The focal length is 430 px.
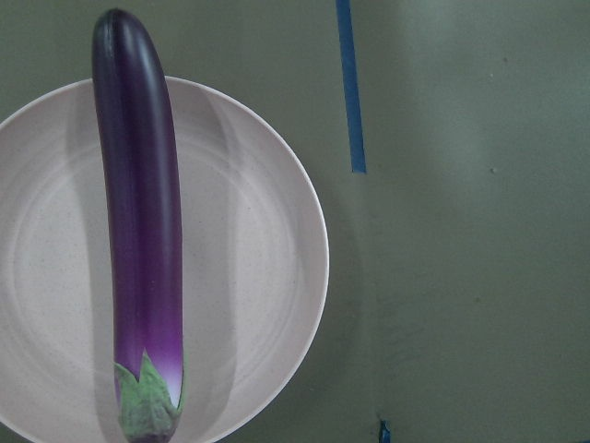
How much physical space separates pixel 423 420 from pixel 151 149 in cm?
24.5

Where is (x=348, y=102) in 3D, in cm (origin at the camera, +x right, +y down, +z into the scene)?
(3.8, -8.6, 30.6)

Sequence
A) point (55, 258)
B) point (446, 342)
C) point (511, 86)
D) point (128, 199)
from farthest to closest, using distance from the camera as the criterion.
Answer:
point (511, 86), point (446, 342), point (55, 258), point (128, 199)

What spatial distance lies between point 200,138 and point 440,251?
182 mm

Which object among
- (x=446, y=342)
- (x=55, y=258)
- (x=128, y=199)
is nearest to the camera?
(x=128, y=199)

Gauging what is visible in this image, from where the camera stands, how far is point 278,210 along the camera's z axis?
285 mm

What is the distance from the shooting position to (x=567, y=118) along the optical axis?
1.058 ft

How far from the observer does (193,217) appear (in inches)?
11.14

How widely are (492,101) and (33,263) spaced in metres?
0.335

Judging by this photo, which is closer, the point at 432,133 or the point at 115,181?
the point at 115,181

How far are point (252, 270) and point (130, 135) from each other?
11.2 cm

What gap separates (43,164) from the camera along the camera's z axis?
0.887 feet

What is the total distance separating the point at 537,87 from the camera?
0.323m

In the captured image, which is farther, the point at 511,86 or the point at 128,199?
the point at 511,86

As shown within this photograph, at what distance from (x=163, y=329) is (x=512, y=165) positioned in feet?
0.865

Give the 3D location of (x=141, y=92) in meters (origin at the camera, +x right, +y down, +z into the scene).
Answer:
(-0.083, -0.071, 0.231)

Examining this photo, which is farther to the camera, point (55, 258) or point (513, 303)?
point (513, 303)

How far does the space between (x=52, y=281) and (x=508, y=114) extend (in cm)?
33.6

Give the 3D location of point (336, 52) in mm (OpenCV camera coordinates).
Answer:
(29, -124, 309)

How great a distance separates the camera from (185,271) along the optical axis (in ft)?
0.916

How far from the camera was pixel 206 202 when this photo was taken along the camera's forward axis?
0.934ft

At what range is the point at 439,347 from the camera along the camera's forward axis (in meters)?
0.295

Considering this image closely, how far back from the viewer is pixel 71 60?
290 mm
